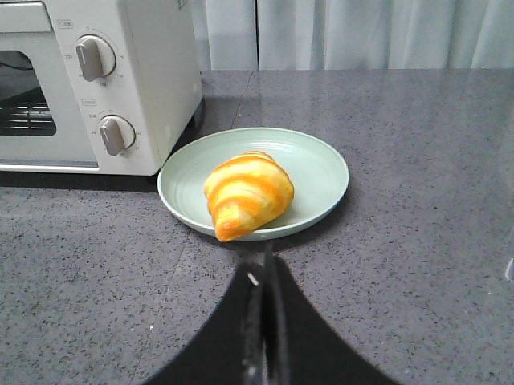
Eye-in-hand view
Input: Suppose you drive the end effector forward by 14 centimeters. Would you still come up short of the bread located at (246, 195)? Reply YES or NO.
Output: YES
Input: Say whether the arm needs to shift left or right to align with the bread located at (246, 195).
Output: left
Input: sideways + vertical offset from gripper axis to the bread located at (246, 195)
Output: 1.1 centimeters left, then 5.3 centimeters down
